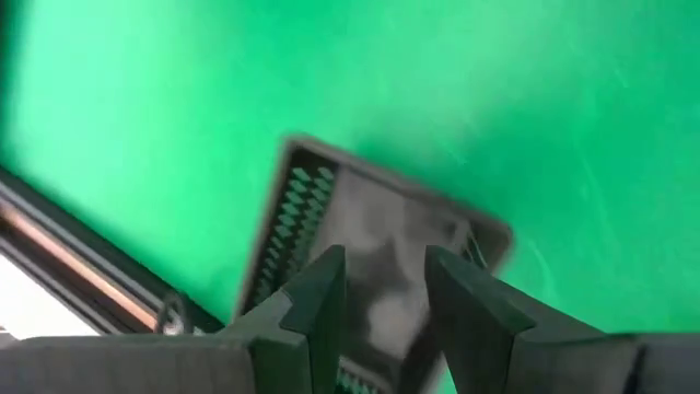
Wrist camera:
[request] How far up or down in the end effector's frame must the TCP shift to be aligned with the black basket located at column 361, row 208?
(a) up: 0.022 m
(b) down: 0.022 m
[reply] (b)
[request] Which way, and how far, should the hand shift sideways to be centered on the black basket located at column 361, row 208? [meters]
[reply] Left: 0.005 m
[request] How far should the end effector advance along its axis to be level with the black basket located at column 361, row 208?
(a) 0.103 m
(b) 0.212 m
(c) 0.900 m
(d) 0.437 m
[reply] (a)
